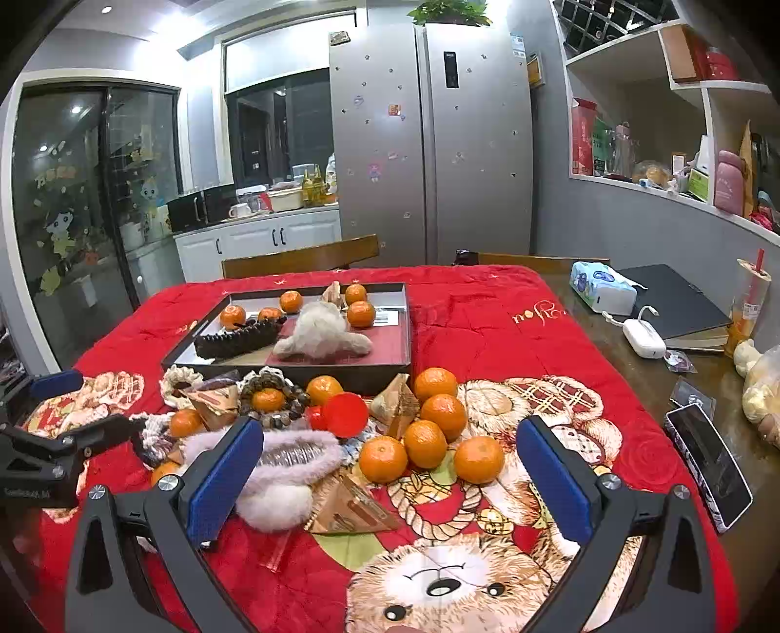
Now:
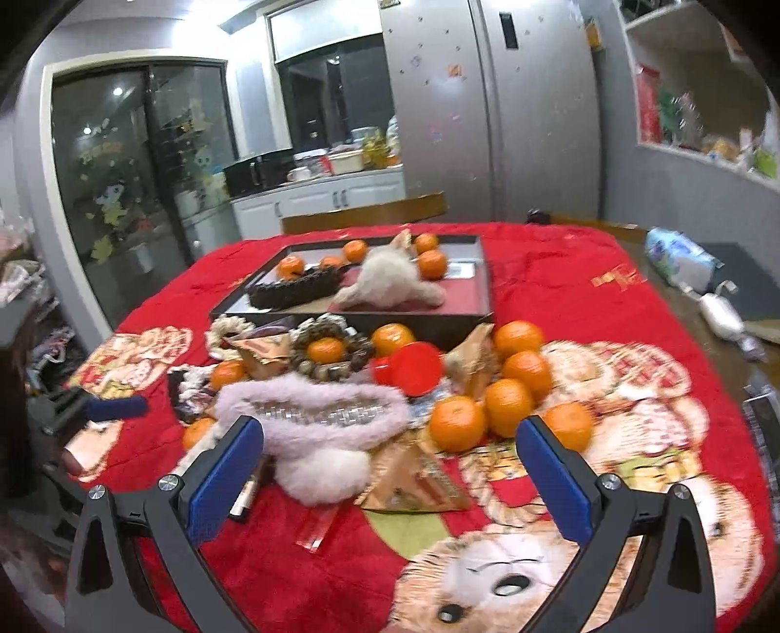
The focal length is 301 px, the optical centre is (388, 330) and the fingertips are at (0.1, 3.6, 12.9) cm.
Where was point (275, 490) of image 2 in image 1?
[236, 522]
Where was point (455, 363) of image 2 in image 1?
[380, 407]
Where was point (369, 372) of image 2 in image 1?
[305, 419]
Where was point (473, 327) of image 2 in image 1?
[392, 377]
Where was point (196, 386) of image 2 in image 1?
[156, 433]
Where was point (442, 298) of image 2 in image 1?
[369, 348]
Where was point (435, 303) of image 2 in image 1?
[363, 352]
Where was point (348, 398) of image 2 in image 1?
[290, 442]
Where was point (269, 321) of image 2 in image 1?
[217, 373]
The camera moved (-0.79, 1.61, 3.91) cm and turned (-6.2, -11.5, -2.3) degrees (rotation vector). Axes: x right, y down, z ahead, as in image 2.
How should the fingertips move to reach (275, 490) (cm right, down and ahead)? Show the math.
Match in image 1: (236, 522)
Lens distortion: too large to triangulate
Depth by eye ≈ 17.1 cm
Right of the camera ≈ -7.6 cm
Down from the camera ≈ 10.7 cm
Offset = (right, down, depth) - fingertips = (-7.6, 10.7, 17.1) - (0.1, 3.6, 12.9) = (-7.7, 7.1, 4.2) cm
Would the fingertips close on that exact spot? no
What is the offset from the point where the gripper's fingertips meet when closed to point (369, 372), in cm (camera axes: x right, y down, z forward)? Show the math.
Match in image 1: (305, 419)
Lens distortion: small
Without the rotation = (305, 419) rotated by (6.2, 11.5, 2.3) degrees = (366, 380)
Shift in y = 380 - 372 = 8 px, too small to triangulate
Depth by eye ≈ 20.3 cm
Right of the camera = (x - centre x) * depth / focal length = (369 - 388) * 20.3 / 301 = -1.3 cm
Down from the camera = (y - centre y) * depth / focal length = (372 - 330) * 20.3 / 301 = 2.8 cm
Offset = (right, down, depth) - fingertips = (-1.3, 2.8, 20.3) - (0.1, 3.6, 12.9) = (-1.4, -0.8, 7.4) cm
Would the fingertips close on that exact spot? no
